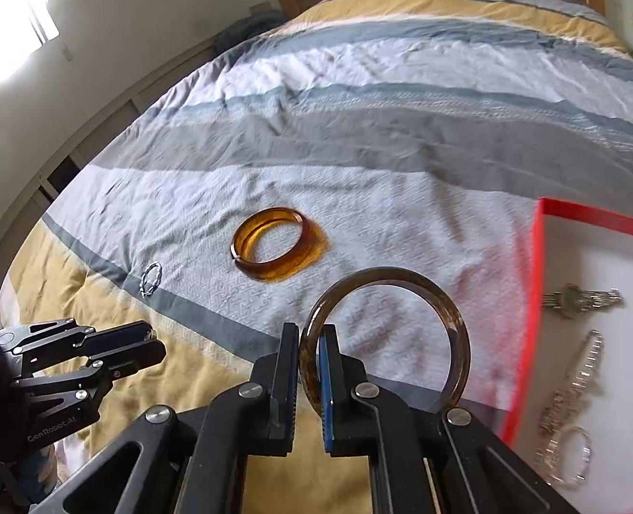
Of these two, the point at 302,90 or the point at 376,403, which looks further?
the point at 302,90

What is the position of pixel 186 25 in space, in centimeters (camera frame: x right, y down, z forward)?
(-77.1, -139.7, 125.6)

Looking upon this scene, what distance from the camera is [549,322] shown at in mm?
151

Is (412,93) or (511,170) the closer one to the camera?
(511,170)

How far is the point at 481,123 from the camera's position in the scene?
298mm

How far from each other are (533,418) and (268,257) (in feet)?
0.774

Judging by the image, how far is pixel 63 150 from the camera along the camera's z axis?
94.4 cm

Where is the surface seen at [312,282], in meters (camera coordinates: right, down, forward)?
(-0.003, 0.019, 0.224)

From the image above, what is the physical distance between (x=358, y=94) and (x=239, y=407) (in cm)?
46.3

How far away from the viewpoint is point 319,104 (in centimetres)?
42.5

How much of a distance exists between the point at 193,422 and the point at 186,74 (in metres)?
1.910

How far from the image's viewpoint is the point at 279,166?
0.332 metres

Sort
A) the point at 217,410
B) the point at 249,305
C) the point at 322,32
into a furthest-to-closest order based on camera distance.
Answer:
the point at 322,32 > the point at 249,305 > the point at 217,410

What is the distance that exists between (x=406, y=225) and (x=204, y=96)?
0.718 m

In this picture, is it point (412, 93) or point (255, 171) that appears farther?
point (412, 93)

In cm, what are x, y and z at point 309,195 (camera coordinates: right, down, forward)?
(-0.6, -6.0, 28.5)

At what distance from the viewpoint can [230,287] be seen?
245 mm

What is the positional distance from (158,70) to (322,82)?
1.364m

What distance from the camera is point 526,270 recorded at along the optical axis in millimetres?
178

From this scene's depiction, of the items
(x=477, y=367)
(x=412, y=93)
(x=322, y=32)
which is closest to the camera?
(x=477, y=367)

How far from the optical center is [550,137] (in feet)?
0.827

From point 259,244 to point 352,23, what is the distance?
3.468ft

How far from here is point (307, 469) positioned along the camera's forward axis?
14.4 cm
